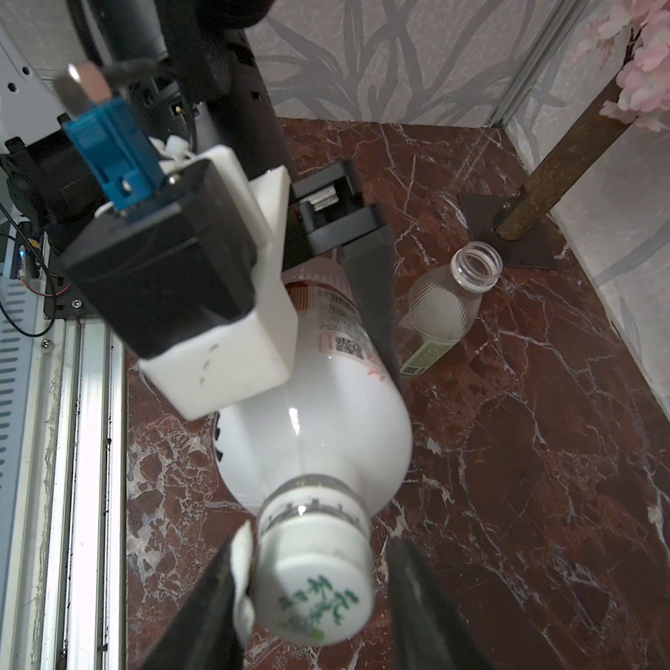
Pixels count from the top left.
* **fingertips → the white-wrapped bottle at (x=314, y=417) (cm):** 3.6
